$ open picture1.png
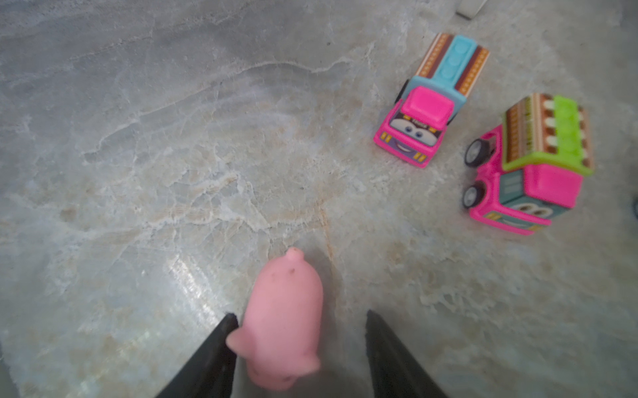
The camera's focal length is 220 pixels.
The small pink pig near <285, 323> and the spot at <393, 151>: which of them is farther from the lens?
the spot at <393, 151>
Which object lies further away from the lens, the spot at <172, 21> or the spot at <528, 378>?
the spot at <172, 21>
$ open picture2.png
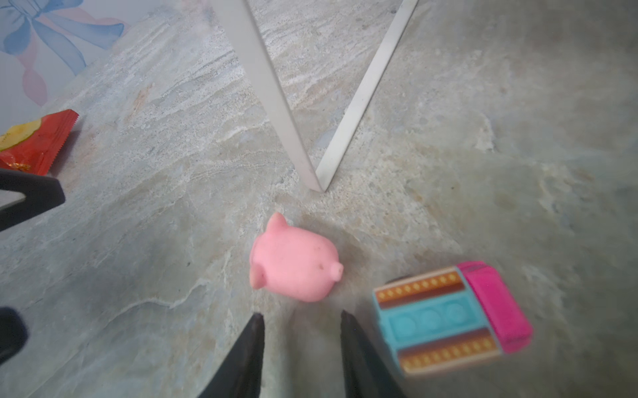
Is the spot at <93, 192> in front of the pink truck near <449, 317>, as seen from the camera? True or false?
false
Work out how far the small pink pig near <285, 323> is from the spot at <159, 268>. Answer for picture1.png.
~7.4 cm
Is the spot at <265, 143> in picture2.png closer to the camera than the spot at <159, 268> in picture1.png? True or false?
false
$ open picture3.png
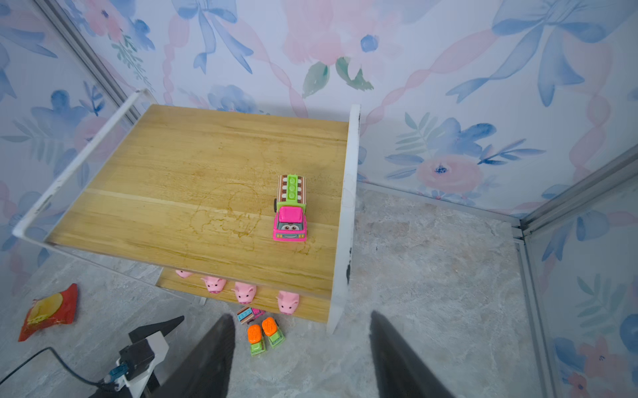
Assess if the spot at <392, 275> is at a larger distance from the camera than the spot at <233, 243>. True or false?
true
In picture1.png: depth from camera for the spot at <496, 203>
~9.7 cm
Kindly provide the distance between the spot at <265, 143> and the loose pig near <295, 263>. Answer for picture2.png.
~9.9 cm
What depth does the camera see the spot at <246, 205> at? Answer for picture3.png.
~22.7 cm
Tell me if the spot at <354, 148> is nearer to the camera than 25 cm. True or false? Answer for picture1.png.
true
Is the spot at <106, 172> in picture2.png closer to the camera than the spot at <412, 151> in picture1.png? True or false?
false
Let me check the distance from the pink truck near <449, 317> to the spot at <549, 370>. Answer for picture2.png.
~5.0 cm
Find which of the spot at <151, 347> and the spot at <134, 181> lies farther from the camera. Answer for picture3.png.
the spot at <151, 347>
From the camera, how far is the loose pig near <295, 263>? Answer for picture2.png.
~9.6 cm
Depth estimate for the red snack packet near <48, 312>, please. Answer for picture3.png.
~47.6 cm
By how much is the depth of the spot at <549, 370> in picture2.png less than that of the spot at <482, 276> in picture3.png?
41.8 cm
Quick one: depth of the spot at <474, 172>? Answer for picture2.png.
~11.7 cm
